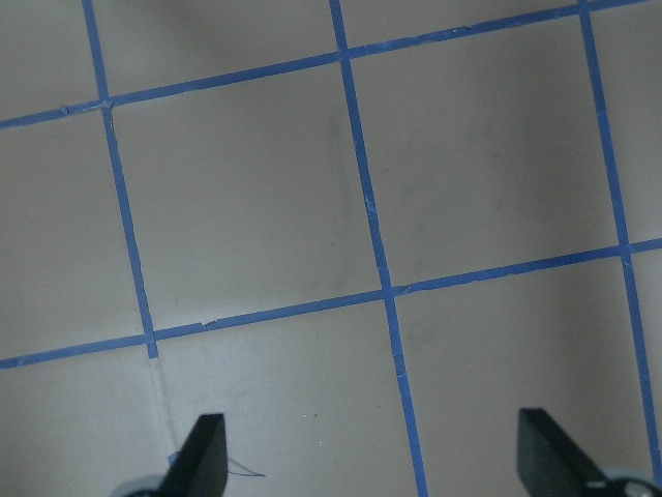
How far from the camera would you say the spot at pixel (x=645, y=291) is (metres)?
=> Roughly 0.477 m from the viewpoint.
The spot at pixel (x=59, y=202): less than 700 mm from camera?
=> Yes.
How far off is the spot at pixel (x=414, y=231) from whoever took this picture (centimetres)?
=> Maybe 48.0 cm.
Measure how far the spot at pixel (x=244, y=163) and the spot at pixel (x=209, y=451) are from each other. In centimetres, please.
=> Straight line: 38.4 cm.
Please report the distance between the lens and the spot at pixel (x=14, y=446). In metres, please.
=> The spot at pixel (x=14, y=446) sits about 0.498 m away.
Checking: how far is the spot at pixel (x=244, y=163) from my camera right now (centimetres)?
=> Looks like 48.1 cm.
